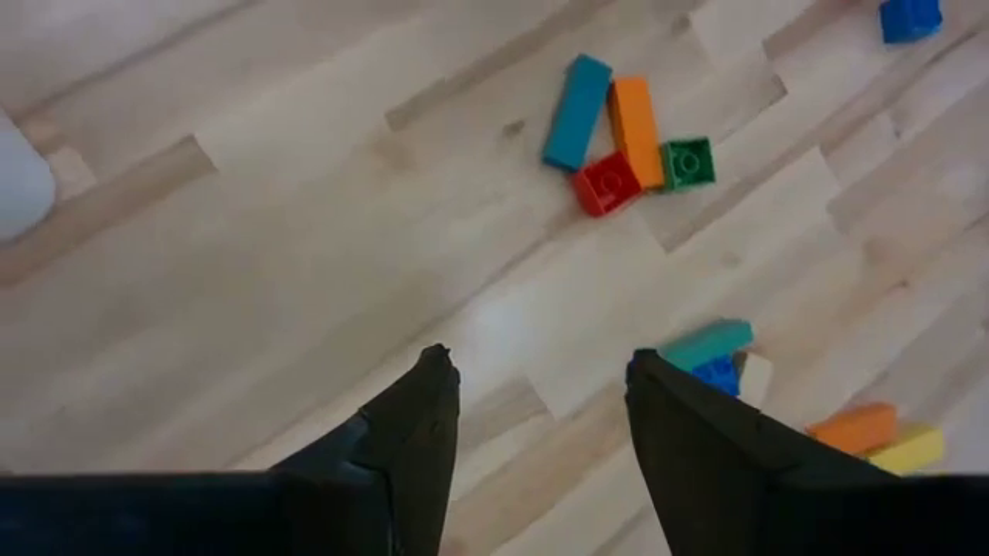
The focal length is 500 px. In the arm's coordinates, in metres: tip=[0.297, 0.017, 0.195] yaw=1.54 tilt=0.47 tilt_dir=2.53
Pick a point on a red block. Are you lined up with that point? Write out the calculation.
Red block: at (606, 184)
Going straight down, the gripper lands at: (427, 327)
Error right in the picture ~ 0.111 m
Error up in the picture ~ 0.090 m
Picture right, in the arm's axes = (cos(yaw), sin(yaw)) = (cos(1.54), sin(1.54)) = (0.031, 1.000)
Picture up, in the arm's axes = (-sin(yaw), cos(yaw)) = (-1.000, 0.031)
Move = error right * picture right + error up * picture up = 0.111 * (0.031, 1.000) + 0.090 * (-1.000, 0.031) = (-0.087, 0.114) m
New position = tip + move = (0.297, 0.017) + (-0.087, 0.114) = (0.210, 0.131) m
Length of the move = sqrt((-0.087)**2 + 0.114**2) = 0.143 m
Lined up (within 0.02 m)? 0.143 >= 0.02, so no
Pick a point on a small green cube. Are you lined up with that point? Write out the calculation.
Small green cube: at (688, 161)
Going straight down, the gripper lands at: (427, 327)
Error right in the picture ~ 0.170 m
Error up in the picture ~ 0.109 m
Picture right, in the arm's axes = (cos(yaw), sin(yaw)) = (cos(1.54), sin(1.54)) = (0.031, 1.000)
Picture up, in the arm's axes = (-sin(yaw), cos(yaw)) = (-1.000, 0.031)
Move = error right * picture right + error up * picture up = 0.170 * (0.031, 1.000) + 0.109 * (-1.000, 0.031) = (-0.104, 0.173) m
New position = tip + move = (0.297, 0.017) + (-0.104, 0.173) = (0.193, 0.190) m
Length of the move = sqrt((-0.104)**2 + 0.173**2) = 0.202 m
Lined up (within 0.02 m)? 0.202 >= 0.02, so no
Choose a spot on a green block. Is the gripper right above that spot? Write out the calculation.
Green block: at (727, 337)
Going straight down, the gripper lands at: (427, 327)
Error right in the picture ~ 0.194 m
Error up in the picture ~ -0.009 m
Picture right, in the arm's axes = (cos(yaw), sin(yaw)) = (cos(1.54), sin(1.54)) = (0.031, 1.000)
Picture up, in the arm's axes = (-sin(yaw), cos(yaw)) = (-1.000, 0.031)
Move = error right * picture right + error up * picture up = 0.194 * (0.031, 1.000) + (-0.009) * (-1.000, 0.031) = (0.015, 0.194) m
New position = tip + move = (0.297, 0.017) + (0.015, 0.194) = (0.312, 0.211) m
Length of the move = sqrt(0.015**2 + 0.194**2) = 0.195 m
Lined up (within 0.02 m)? 0.195 >= 0.02, so no
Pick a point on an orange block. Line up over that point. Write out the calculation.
Orange block: at (629, 102)
Going straight down, the gripper lands at: (427, 327)
Error right in the picture ~ 0.128 m
Error up in the picture ~ 0.145 m
Picture right, in the arm's axes = (cos(yaw), sin(yaw)) = (cos(1.54), sin(1.54)) = (0.031, 1.000)
Picture up, in the arm's axes = (-sin(yaw), cos(yaw)) = (-1.000, 0.031)
Move = error right * picture right + error up * picture up = 0.128 * (0.031, 1.000) + 0.145 * (-1.000, 0.031) = (-0.141, 0.132) m
New position = tip + move = (0.297, 0.017) + (-0.141, 0.132) = (0.156, 0.149) m
Length of the move = sqrt((-0.141)**2 + 0.132**2) = 0.193 m
Already lined up (within 0.02 m)? 0.193 >= 0.02, so no
